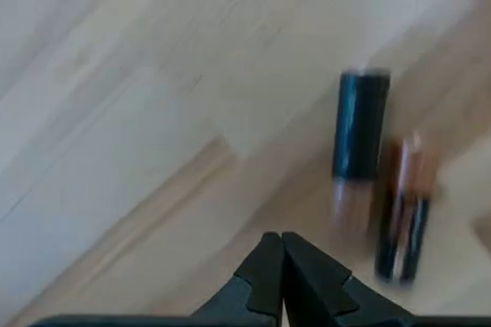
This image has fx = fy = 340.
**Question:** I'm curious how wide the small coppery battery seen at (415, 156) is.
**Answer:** My estimate is 1.5 cm.

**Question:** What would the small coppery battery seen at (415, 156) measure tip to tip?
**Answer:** Looks like 5.2 cm.

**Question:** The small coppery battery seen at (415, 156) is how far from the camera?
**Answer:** The camera is 11.2 cm from the small coppery battery seen at (415, 156).

